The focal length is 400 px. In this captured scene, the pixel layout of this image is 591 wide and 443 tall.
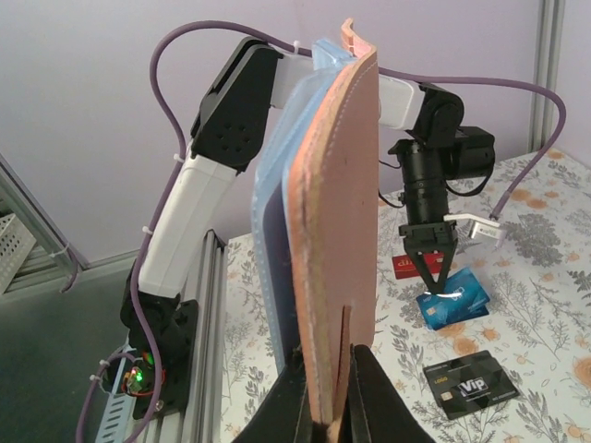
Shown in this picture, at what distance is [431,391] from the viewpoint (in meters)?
0.451

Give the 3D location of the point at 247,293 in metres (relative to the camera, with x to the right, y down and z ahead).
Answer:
(-0.080, 0.123, 0.679)

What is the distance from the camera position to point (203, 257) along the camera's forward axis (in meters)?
0.798

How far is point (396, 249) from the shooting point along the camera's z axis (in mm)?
662

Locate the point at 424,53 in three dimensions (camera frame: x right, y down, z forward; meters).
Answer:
(0.233, -0.305, 0.699)

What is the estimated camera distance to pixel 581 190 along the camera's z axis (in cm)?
65.3

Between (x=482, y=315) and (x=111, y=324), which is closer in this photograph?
(x=482, y=315)

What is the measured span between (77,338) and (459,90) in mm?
822

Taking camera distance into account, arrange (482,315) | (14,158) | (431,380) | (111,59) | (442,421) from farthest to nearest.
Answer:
(14,158) > (111,59) > (482,315) > (431,380) > (442,421)

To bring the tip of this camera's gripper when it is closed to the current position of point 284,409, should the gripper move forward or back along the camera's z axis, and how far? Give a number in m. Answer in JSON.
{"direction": "back", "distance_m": 0.031}

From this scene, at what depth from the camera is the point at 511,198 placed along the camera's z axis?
27.06 inches

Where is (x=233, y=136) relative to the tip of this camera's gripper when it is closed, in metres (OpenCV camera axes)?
(-0.074, -0.123, 0.323)

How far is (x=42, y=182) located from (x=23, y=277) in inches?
10.62

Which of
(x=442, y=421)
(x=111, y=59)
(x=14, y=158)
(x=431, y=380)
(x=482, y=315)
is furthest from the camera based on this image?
(x=14, y=158)

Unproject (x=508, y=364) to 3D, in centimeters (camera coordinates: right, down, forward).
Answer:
(25.4, 17.1, 44.9)

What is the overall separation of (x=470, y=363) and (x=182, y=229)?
1.249 ft

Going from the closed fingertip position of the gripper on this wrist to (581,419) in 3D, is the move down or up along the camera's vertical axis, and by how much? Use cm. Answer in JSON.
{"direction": "down", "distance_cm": 17.0}

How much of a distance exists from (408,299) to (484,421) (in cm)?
19.6

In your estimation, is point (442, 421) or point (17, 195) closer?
point (442, 421)

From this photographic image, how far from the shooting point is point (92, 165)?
2.492 feet

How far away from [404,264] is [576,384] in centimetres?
28.2

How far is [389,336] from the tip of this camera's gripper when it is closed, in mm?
466

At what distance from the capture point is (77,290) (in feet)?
2.673

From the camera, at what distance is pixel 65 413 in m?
0.575

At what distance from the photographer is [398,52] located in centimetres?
69.5

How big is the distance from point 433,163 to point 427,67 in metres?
0.304

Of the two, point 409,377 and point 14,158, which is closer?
point 409,377
